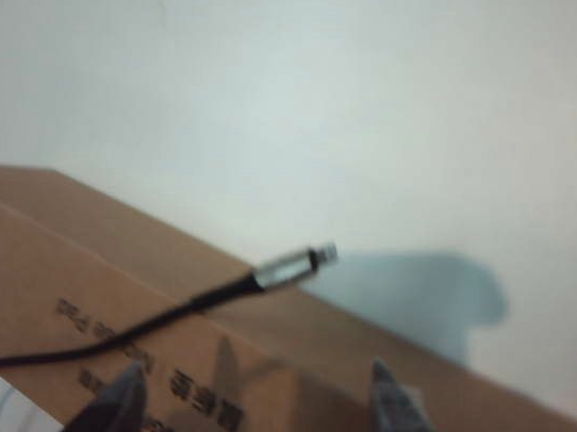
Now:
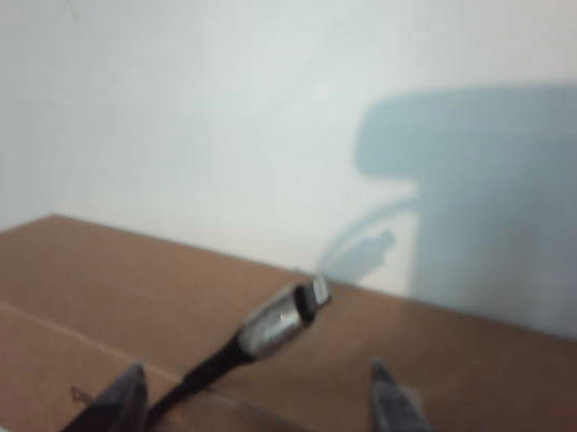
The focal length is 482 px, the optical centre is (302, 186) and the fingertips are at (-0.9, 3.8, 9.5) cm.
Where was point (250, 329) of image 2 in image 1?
[264, 270]
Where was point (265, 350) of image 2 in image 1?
[275, 285]
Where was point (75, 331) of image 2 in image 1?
[90, 250]
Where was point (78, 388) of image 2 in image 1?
[66, 301]
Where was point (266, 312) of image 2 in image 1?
[281, 260]
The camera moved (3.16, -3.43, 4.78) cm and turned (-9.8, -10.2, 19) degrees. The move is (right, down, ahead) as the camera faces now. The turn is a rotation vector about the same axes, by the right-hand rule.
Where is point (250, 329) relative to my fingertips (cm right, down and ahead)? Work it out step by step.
Same point in image 1: (264, 270)
Lens distortion: small
Corrected for the turn = (264, 270) rotated by (9.8, 10.2, -19) degrees = (364, 182)
Parallax in y = 182 − 329 = -147 px
Pixels from centre = 182 − 186 = -4 px
Depth = (focal length × move down − pixels from centre × move ahead) / parallax = (482 × (-3.43) − (-4) × 4.78) / (-147) = (-1653.26 − (-19.12)) / (-147) = -1634.14 / (-147) = 11.1 cm
Right of the camera = (x − centre x) × depth / focal length = (250 − 302) × 11.1 / 482 = -1.2 cm
Down from the camera = (y − centre y) × depth / focal length = (329 − 186) × 11.1 / 482 = 3.3 cm
Offset = (right, down, depth) − fingertips = (-1.2, 3.3, 11.1) − (-0.9, 3.8, 9.5) = (-0.3, -0.5, 1.6) cm
If I closed now, would that point be between the fingertips? no
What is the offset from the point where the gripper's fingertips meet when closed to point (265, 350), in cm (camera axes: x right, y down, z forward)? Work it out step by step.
Same point in image 1: (275, 285)
Lens distortion: small
Corrected for the turn = (275, 285) rotated by (9.8, 10.2, -19) degrees = (379, 192)
Parallax in y = 192 − 350 = -158 px
Pixels from centre = 192 − 186 = 6 px
Depth = (focal length × move down − pixels from centre × move ahead) / parallax = (482 × (-3.43) − 6 × 4.78) / (-158) = (-1653.26 − 28.68) / (-158) = -1681.94 / (-158) = 10.6 cm
Right of the camera = (x − centre x) × depth / focal length = (265 − 302) × 10.6 / 482 = -0.8 cm
Down from the camera = (y − centre y) × depth / focal length = (350 − 186) × 10.6 / 482 = 3.6 cm
Offset = (right, down, depth) − fingertips = (-0.8, 3.6, 10.6) − (-0.9, 3.8, 9.5) = (0.1, -0.2, 1.1) cm
If I closed now, would that point be between the fingertips? maybe
